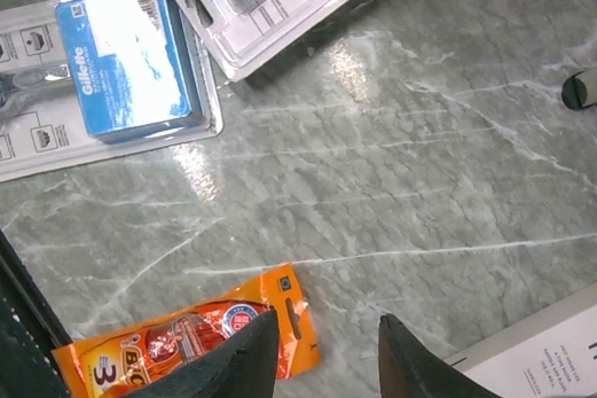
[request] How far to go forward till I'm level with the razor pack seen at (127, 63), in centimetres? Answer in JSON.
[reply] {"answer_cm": 19.3}
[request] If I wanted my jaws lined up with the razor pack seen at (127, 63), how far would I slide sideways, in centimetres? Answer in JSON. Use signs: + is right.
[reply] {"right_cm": -13.0}
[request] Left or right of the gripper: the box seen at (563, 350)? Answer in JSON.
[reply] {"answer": "right"}
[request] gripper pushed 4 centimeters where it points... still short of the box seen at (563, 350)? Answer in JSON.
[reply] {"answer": true}
